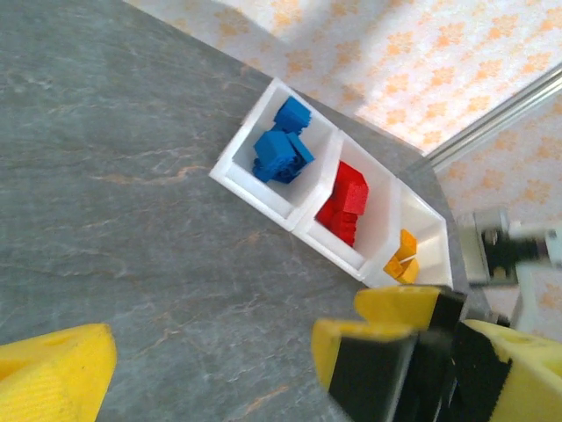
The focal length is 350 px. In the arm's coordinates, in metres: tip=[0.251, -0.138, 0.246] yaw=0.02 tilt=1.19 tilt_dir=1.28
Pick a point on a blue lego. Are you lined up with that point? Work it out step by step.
Blue lego: pixel (293, 116)
Going straight down, the gripper lands at: (89, 416)
Gap right in the image ≈ 0.137 m
Gap up in the image ≈ 0.356 m
Image right, in the arm's axes = (cos(yaw), sin(yaw)) = (cos(0.02), sin(0.02)) = (1.000, 0.020)
Image up, in the arm's axes = (-sin(yaw), cos(yaw)) = (-0.020, 1.000)
Move = gap right × image right + gap up × image up = 0.137 × (1.000, 0.020) + 0.356 × (-0.020, 1.000) = (0.130, 0.359) m
Target = tip + move = (0.251, -0.138) + (0.130, 0.359) = (0.381, 0.221) m
Length of the move = √(0.130² + 0.359²) = 0.382 m
Lined up (within 0.02 m)? 0.382 ≥ 0.02, so no
